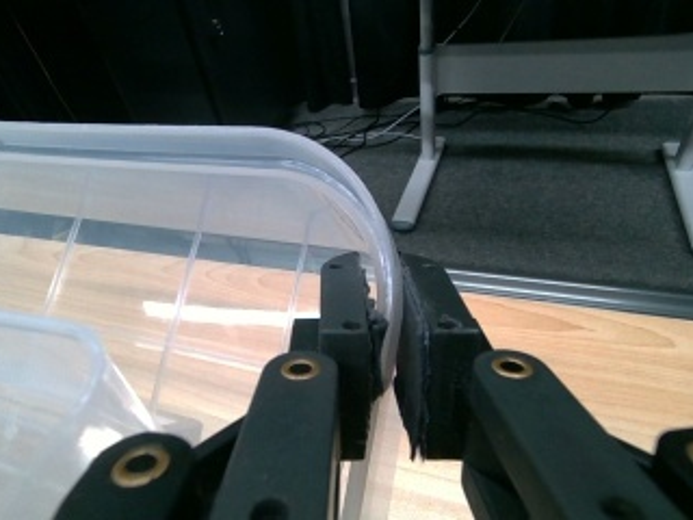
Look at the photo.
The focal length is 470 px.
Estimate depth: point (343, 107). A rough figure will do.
Somewhere near 2.01m.
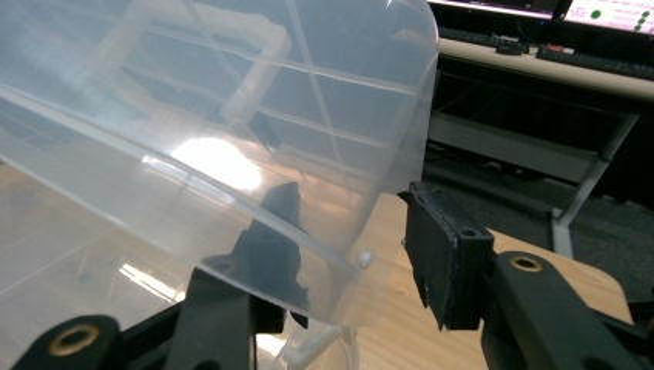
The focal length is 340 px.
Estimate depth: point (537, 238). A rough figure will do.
Somewhere near 1.50m.
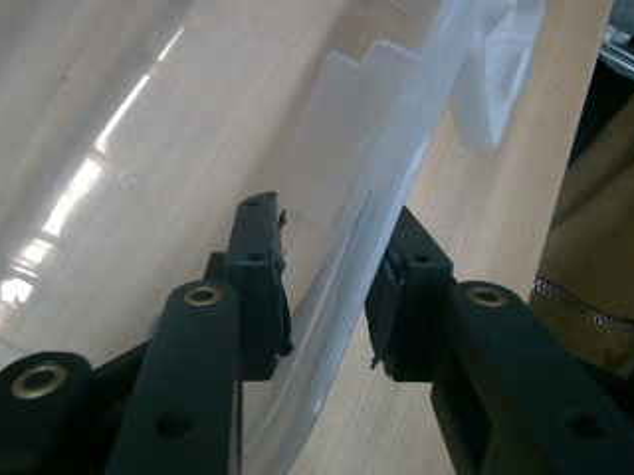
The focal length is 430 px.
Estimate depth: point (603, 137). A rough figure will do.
Somewhere near 0.29m.
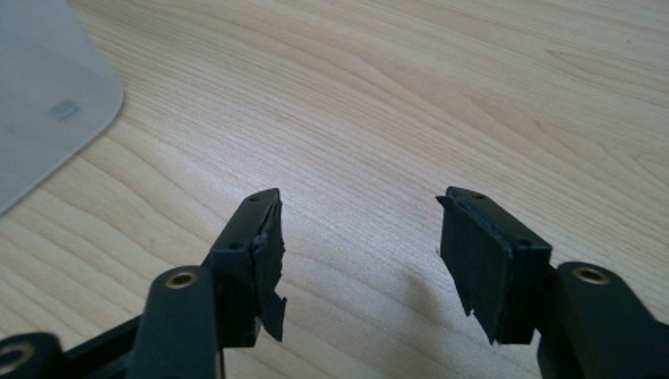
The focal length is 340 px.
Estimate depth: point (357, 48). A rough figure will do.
Somewhere near 0.19m.
